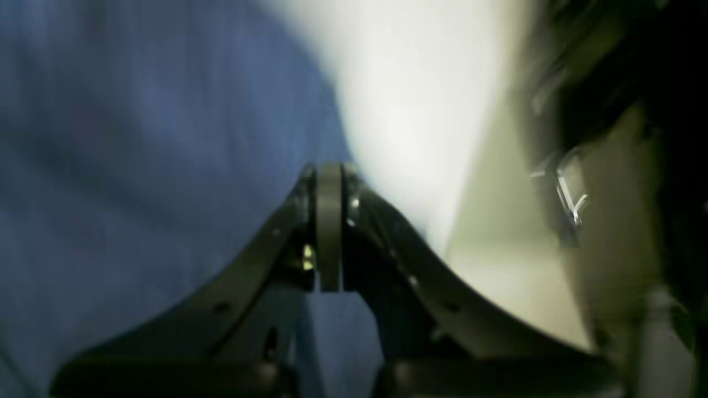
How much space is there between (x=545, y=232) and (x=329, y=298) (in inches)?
9.60

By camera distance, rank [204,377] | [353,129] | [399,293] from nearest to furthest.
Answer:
[204,377] < [399,293] < [353,129]

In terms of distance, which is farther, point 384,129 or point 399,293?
point 384,129

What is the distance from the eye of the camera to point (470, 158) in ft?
0.959

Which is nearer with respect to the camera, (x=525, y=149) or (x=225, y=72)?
(x=225, y=72)

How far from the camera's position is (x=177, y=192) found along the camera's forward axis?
0.612 feet

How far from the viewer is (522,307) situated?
0.920ft

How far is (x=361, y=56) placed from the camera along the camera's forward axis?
0.258 metres

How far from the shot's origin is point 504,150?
0.314 m

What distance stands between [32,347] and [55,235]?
5.7 cm

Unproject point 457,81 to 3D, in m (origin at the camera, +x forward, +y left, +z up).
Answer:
(0.302, -0.104, 0.118)

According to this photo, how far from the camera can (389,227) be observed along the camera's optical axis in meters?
0.083

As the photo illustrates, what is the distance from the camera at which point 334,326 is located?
0.204 meters

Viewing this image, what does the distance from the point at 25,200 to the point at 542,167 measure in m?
0.423

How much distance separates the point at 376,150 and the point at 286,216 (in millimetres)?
173

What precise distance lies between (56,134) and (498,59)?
386 millimetres

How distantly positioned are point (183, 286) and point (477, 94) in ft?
1.009

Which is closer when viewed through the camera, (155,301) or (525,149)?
(155,301)

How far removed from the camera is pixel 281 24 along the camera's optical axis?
235 millimetres

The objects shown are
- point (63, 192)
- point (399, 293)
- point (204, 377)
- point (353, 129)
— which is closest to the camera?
point (204, 377)

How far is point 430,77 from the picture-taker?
28.7cm

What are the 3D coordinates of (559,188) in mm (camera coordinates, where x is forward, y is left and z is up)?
(338, -230, 13)

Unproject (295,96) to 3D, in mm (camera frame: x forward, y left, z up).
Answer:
(229, 45, 78)
